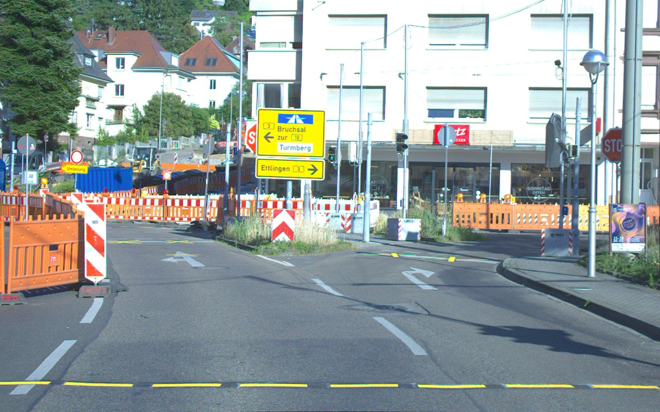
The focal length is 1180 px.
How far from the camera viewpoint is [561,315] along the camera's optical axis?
48.0ft

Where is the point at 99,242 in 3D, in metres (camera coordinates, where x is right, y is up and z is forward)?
(-3.18, -0.56, 16.37)

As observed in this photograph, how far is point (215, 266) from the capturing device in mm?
22274

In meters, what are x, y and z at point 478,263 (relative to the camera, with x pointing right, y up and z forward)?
(3.17, -1.28, 24.75)

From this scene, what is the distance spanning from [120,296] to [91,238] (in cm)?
105

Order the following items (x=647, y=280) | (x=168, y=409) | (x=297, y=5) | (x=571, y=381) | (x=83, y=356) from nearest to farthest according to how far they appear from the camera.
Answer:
(x=168, y=409)
(x=571, y=381)
(x=83, y=356)
(x=647, y=280)
(x=297, y=5)

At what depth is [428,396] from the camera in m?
8.76

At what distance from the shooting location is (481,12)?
48.5 metres

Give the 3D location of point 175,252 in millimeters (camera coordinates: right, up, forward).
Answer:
(-3364, -1112, 26063)

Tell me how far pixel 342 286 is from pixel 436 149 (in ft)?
97.0

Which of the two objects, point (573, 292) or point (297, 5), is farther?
point (297, 5)

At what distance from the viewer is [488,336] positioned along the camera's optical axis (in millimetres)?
12173

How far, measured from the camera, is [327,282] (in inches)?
755

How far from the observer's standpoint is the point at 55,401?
835 cm

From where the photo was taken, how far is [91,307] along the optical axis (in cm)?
1492

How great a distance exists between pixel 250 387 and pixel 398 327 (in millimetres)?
4203

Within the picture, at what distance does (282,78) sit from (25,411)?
43.3 metres

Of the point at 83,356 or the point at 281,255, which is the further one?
the point at 281,255

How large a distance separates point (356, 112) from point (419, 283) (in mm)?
30839

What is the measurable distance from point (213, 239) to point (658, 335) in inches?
824

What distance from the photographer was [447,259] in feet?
83.9

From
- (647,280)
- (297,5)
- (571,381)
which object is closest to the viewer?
(571,381)

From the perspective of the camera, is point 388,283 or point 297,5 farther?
point 297,5
